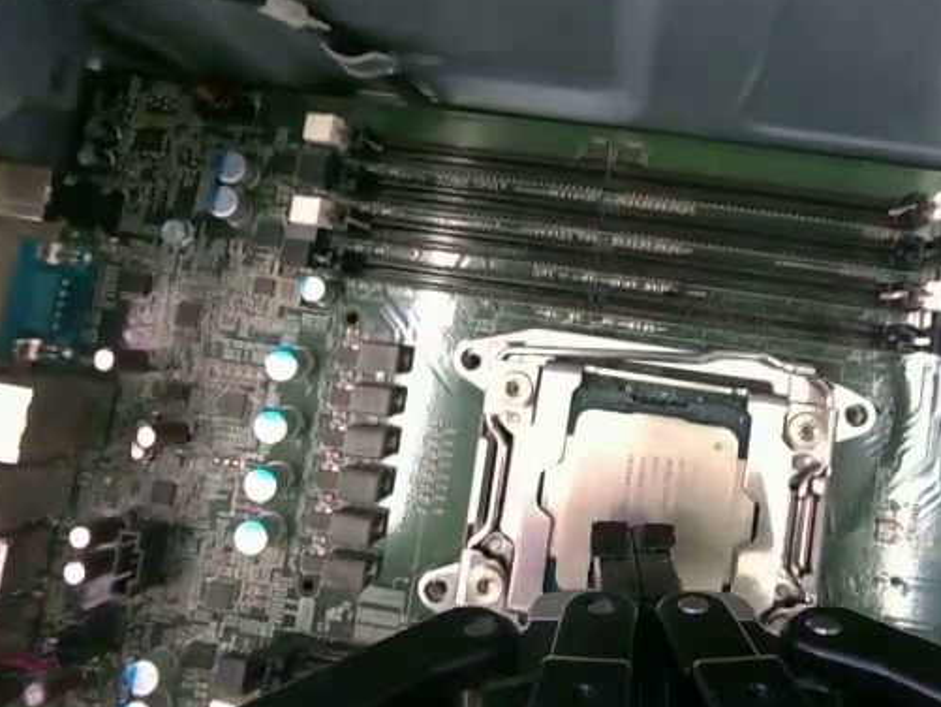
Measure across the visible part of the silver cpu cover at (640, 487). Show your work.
True size ≈ 8.1 cm
Edge pixels: (478, 468), (823, 509)
Size in pixels = √((823 - 478)² + (509 - 468)²) = 347 px
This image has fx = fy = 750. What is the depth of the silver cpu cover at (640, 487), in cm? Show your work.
Distance from the camera = focal length · true size / size in pixels = 750 · 8.1 / 347 = 17.5 cm
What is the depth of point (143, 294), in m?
0.191
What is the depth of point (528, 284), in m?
0.185
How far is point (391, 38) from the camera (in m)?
0.164
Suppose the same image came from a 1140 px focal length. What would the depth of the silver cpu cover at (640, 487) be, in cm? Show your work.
Distance from the camera = focal length · true size / size in pixels = 1140 · 8.1 / 347 = 26.6 cm
